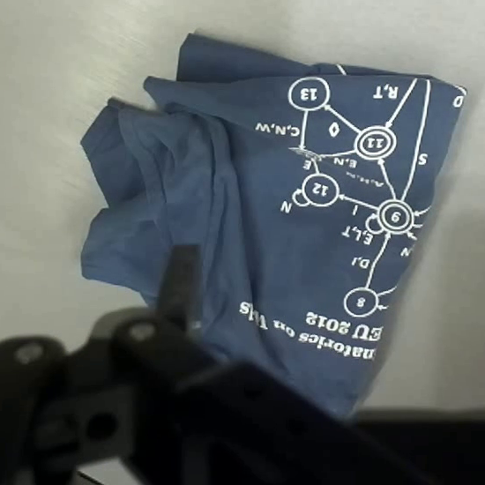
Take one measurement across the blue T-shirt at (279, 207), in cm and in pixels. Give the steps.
Real size ~ 27.9 cm
Edge pixels: (85, 136), (409, 255)
Apparent size = sqrt((409 - 85)**2 + (255 - 136)**2) = 345 px
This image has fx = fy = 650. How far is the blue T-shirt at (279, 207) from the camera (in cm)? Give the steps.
Depth = focal length * real size / apparent size = 650 * 27.9 / 345 = 52.6 cm
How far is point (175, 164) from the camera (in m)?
0.510
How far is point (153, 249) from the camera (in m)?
0.567
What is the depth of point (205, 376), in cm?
9.6
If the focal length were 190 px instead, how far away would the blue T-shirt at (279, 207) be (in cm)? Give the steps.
Depth = focal length * real size / apparent size = 190 * 27.9 / 345 = 15.4 cm
